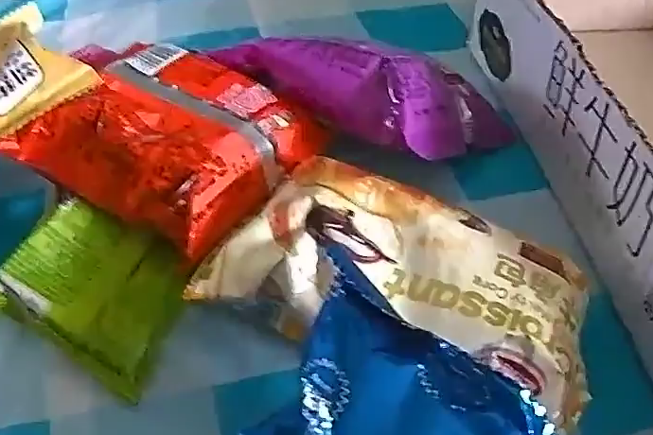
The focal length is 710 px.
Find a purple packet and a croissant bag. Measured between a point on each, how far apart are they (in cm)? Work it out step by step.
Purple packet: pixel (376, 92), depth ≈ 24.4 cm
Croissant bag: pixel (423, 252), depth ≈ 20.5 cm
Gap across the image ≈ 5.9 cm
Depth gap = 24.4 - 20.5 = 3.9 cm
Total distance = √(gap across the image² + depth gap²) = √(5.9² + 3.9²) = 7.1 cm
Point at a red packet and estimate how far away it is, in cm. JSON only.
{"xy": [158, 148], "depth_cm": 21.6}
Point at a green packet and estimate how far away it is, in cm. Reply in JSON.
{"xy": [82, 300], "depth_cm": 22.1}
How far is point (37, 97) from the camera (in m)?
0.220
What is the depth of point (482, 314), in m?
0.193
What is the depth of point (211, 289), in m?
0.201
